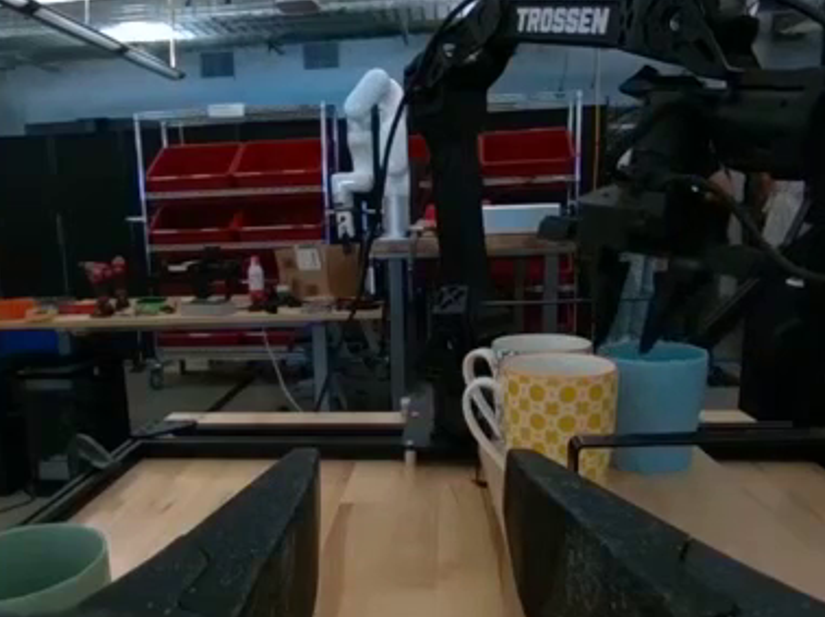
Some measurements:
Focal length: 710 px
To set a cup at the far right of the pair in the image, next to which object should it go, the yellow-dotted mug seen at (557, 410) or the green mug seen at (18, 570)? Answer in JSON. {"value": "the yellow-dotted mug"}
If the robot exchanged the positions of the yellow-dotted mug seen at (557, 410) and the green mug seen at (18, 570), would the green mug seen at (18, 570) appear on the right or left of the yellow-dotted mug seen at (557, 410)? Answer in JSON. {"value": "right"}
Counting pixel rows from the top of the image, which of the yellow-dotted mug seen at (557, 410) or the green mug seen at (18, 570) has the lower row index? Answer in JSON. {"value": "the yellow-dotted mug"}
